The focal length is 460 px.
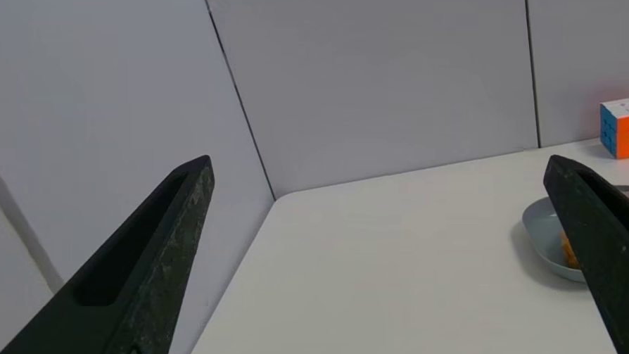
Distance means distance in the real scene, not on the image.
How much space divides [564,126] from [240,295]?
47.7 cm

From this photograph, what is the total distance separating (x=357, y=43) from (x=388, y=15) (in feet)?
0.175

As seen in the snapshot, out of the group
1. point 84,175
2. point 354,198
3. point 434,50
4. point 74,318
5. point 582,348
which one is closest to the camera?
point 74,318

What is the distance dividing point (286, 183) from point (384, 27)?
0.910ft

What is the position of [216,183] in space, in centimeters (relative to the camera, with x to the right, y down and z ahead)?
(-11.7, 0.8, 55.2)

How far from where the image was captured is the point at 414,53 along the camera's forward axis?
59.5 cm

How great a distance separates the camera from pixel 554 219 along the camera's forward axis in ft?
1.440

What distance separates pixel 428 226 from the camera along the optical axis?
1.689 feet

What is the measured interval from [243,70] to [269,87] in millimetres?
44

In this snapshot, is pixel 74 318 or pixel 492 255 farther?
pixel 492 255

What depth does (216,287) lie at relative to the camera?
20.11 inches

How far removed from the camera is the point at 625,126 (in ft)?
1.667

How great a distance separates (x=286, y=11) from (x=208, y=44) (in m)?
0.110

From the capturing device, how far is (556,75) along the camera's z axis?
1.881ft

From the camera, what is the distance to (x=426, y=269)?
0.442 m

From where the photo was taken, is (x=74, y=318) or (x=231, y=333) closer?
(x=74, y=318)

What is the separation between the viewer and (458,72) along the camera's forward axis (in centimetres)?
59.5

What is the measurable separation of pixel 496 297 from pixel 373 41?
1.201 ft

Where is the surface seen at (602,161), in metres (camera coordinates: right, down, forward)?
(0.353, -0.019, 0.532)

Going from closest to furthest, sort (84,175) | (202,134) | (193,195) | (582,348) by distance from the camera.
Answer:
1. (193,195)
2. (582,348)
3. (84,175)
4. (202,134)

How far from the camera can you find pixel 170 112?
485 millimetres

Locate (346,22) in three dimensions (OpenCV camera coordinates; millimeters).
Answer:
(42, -203, 594)

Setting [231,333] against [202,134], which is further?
[202,134]
